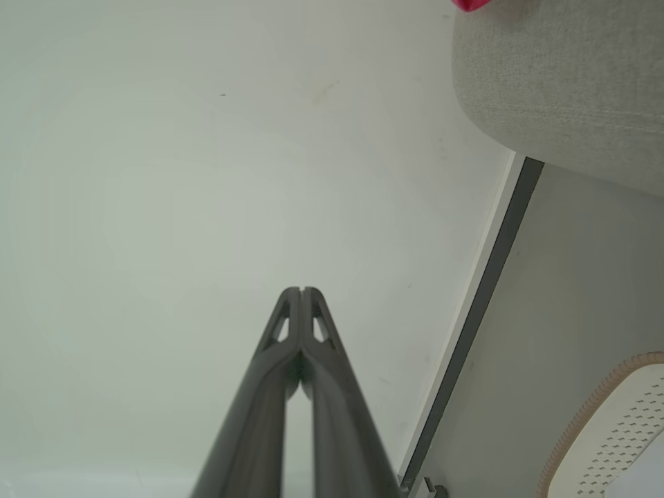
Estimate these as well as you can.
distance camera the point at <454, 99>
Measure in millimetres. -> ~609 mm.
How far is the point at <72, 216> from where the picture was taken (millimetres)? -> ~592 mm.
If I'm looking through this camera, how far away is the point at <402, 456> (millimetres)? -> ~993 mm.
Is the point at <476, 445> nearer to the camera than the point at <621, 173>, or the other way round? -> The point at <621, 173>.
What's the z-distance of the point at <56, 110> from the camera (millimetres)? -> ~525 mm.
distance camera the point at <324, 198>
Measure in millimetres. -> ~646 mm.
